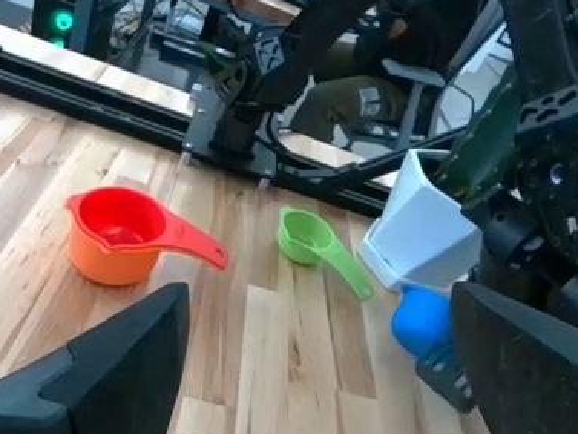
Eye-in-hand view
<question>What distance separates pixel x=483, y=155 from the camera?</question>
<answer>About 52.1 centimeters</answer>
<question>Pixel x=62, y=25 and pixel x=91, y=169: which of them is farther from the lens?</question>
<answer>Pixel x=62, y=25</answer>
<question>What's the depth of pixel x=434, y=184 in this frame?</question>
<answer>About 56.9 centimeters</answer>
